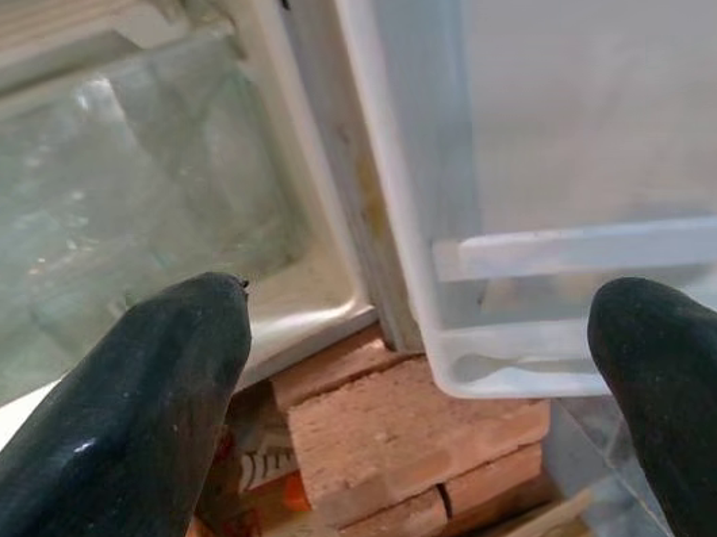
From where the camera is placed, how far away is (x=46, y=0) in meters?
0.419

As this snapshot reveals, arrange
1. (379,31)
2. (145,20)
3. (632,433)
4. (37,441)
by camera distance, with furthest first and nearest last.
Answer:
1. (145,20)
2. (379,31)
3. (632,433)
4. (37,441)

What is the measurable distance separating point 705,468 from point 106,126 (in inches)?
16.30

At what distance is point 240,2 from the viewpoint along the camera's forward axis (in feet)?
1.088

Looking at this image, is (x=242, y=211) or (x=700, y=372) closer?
(x=700, y=372)

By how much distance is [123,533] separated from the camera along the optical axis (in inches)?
2.47

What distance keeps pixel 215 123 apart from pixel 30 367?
0.868 feet

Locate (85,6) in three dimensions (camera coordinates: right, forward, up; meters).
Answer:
(-0.184, 0.381, 0.178)

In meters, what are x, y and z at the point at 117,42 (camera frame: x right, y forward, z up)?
(-0.155, 0.361, 0.145)

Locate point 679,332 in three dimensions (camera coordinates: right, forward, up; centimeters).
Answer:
(4.4, 7.2, -0.9)

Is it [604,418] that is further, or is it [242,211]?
[604,418]

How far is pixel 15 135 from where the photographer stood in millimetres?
375

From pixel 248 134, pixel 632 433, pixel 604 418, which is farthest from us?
pixel 604 418

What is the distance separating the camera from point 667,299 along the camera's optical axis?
8.0 cm

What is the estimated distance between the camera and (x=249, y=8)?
316 mm

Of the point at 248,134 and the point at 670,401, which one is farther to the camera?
the point at 248,134

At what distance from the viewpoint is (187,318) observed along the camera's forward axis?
77mm

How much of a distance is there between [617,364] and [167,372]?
0.233 ft

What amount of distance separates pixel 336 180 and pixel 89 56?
17.6cm

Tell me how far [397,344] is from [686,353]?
39.7 centimetres

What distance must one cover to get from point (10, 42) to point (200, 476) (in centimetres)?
38.3

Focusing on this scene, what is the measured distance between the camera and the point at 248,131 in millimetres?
440

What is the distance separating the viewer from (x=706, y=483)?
68 mm
